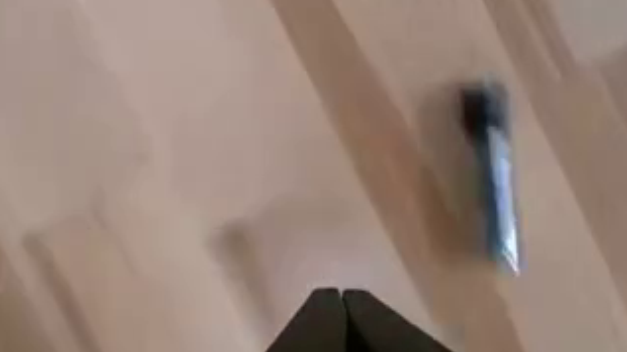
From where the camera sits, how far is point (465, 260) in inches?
6.53

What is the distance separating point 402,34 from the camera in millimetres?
160

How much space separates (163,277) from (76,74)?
59 mm

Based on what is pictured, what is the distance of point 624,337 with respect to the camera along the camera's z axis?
165 millimetres

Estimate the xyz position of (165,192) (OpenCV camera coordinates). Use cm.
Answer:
(-4.0, 0.5, 17.0)

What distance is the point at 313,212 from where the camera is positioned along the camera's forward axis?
16.7 cm

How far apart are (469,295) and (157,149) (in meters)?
0.090

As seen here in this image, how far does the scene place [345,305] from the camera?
0.097 meters

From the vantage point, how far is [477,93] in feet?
0.523

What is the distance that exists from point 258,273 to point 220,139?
3.7 centimetres

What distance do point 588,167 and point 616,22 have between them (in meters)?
0.034

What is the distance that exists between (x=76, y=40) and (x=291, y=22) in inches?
2.22

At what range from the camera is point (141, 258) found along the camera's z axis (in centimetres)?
17.3

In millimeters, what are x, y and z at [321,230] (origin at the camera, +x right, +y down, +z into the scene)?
(2, 14, 168)

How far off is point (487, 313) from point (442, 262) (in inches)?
0.71

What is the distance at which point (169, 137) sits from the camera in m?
0.168

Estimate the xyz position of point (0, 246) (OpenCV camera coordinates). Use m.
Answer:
(-0.088, 0.020, 0.176)

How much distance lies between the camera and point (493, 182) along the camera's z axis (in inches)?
6.35
